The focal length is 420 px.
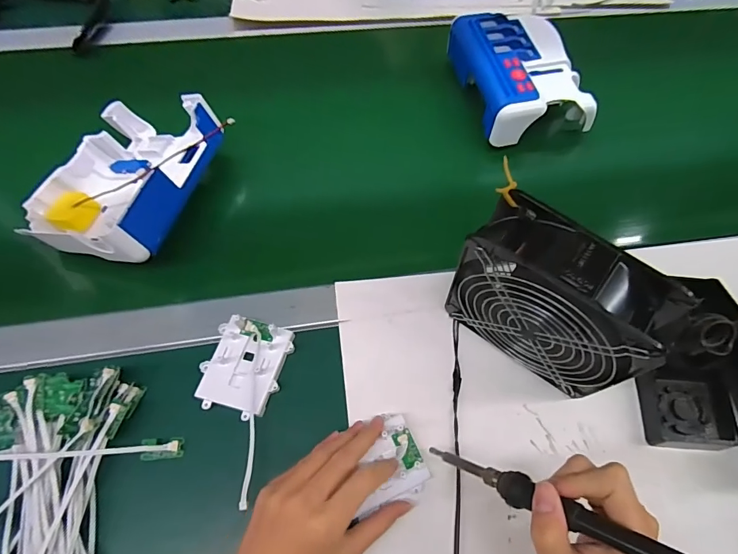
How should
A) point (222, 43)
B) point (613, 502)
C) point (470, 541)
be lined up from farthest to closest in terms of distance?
1. point (222, 43)
2. point (470, 541)
3. point (613, 502)

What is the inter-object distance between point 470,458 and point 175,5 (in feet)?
2.267

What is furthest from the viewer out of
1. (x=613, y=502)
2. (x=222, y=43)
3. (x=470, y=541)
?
(x=222, y=43)

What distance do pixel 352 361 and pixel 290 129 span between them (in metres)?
0.470

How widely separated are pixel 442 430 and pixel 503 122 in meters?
0.345

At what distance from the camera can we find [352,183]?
0.774 m

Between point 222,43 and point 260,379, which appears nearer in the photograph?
point 260,379

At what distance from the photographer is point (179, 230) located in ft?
2.172

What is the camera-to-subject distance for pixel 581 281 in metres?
0.265

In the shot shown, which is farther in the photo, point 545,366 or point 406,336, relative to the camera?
point 406,336

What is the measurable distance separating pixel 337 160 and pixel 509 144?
34.3 cm

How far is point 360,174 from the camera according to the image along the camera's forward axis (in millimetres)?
771

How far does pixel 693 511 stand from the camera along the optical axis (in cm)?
33.7

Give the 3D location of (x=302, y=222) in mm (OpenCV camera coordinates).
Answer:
(-111, -92, 765)

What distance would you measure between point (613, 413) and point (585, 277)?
0.182 meters

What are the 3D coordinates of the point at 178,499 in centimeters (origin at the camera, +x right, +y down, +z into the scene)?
(-15.7, 18.7, 35.6)

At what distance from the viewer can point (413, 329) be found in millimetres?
412

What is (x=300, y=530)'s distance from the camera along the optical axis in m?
0.269

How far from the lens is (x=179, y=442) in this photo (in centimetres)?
36.6

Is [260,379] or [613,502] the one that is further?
[260,379]

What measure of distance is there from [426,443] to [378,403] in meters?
0.056

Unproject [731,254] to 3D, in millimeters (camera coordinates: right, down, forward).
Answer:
(427, -25, 464)

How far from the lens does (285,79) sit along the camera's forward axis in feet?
2.283
